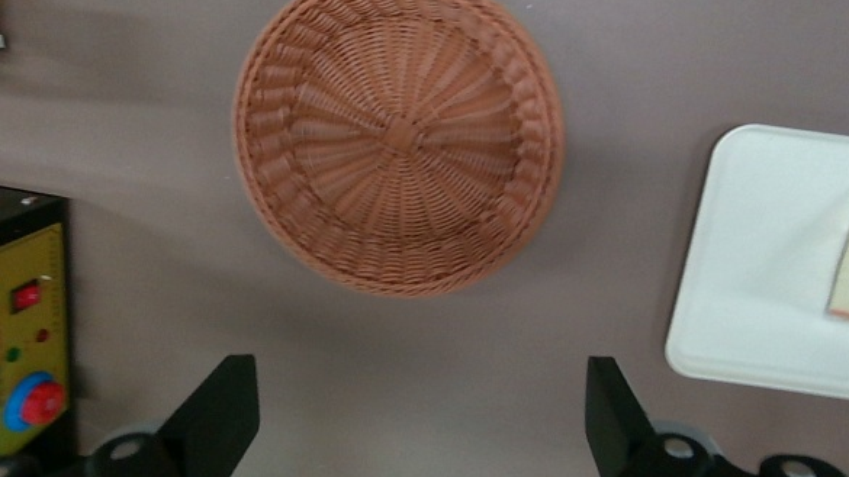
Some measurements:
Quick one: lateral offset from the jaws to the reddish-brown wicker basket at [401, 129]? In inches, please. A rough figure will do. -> left 2 in
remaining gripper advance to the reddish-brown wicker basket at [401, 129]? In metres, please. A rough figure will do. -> approximately 0.38 m
